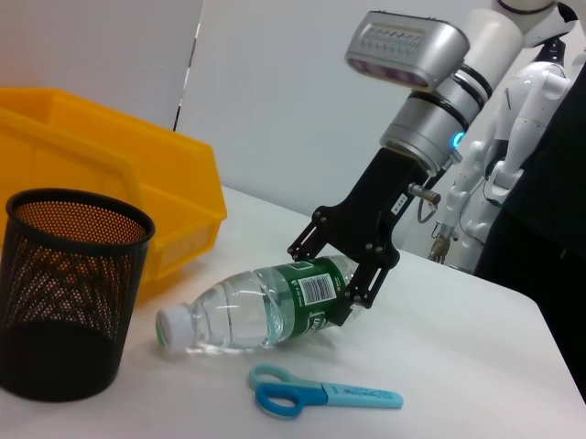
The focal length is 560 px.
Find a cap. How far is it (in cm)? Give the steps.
Position in the image: (176, 333)
Opposite edges: (169, 306), (180, 350)
Size in the image = sqrt((180 - 169)^2 + (350 - 306)^2) = 45 px
Actual size: about 3.1 cm
Depth = focal length * actual size / size in the image = 560 * 3.1 / 45 = 38.6 cm
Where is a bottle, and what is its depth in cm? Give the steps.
Position in the image: (263, 306)
Opposite edges: (157, 329), (345, 290)
Size in the image = sqrt((345 - 157)^2 + (329 - 290)^2) = 192 px
Actual size: about 15.3 cm
Depth = focal length * actual size / size in the image = 560 * 15.3 / 192 = 44.6 cm
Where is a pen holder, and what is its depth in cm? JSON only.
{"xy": [76, 246], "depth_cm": 29.6}
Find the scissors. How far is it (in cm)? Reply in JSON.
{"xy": [304, 392], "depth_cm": 39.7}
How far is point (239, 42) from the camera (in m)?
0.84
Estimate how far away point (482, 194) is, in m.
2.04
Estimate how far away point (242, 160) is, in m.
0.89
